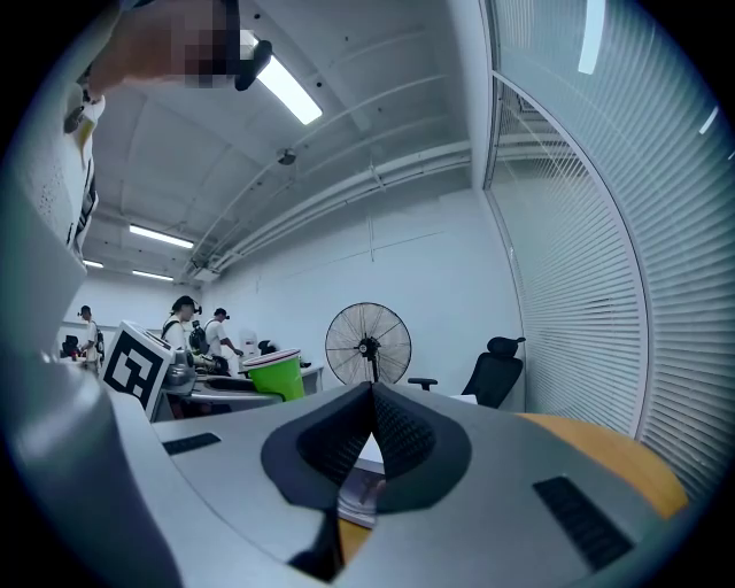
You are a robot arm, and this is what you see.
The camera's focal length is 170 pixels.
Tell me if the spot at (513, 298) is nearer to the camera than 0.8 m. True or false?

False

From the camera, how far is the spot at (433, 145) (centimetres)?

194.7 cm

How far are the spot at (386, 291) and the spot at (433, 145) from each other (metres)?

2.249 m

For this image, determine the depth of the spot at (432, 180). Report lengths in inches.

82.7 in

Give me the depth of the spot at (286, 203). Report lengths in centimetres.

293.7 cm

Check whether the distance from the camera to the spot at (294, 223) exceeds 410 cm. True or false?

False

